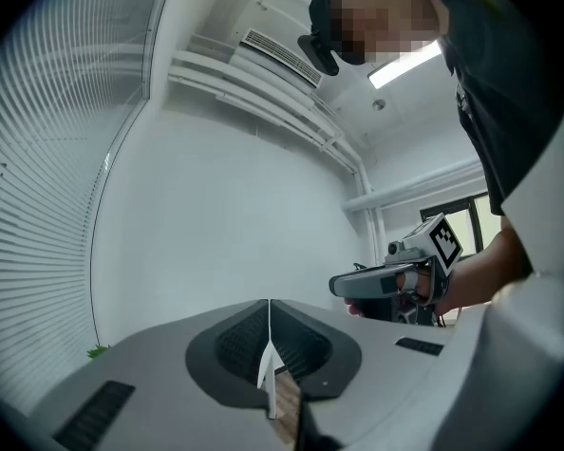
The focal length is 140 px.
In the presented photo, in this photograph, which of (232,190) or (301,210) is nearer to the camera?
(232,190)

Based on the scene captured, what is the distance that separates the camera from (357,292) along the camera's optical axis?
149mm

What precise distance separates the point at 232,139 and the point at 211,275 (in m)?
1.473

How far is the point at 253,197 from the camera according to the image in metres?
1.466

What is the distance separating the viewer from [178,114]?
1.092 metres

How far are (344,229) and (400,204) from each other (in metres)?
1.237

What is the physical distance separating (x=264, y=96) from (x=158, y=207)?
1.644 m

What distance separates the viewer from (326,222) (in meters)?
2.188

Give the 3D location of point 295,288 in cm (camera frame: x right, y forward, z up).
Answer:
(15.9, 152.5, -70.5)

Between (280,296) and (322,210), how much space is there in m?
1.432

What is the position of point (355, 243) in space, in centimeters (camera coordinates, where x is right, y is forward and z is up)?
(148.2, 270.7, -35.7)

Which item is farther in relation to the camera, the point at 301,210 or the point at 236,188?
the point at 301,210

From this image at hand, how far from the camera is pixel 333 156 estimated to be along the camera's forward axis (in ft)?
7.837

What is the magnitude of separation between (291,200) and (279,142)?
0.945 metres

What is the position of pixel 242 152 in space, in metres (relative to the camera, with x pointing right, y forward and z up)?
(-0.446, 1.509, 0.846)

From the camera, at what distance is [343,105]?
1.957 m

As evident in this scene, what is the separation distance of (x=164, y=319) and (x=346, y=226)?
285.5cm

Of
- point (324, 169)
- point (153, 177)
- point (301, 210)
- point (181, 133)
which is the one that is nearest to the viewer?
point (153, 177)

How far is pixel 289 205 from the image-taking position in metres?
1.764

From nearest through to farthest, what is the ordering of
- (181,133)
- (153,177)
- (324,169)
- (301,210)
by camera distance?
(153,177) → (181,133) → (301,210) → (324,169)

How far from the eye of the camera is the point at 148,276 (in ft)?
2.394

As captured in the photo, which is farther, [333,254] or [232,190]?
[333,254]

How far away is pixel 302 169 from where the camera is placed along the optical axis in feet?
7.039
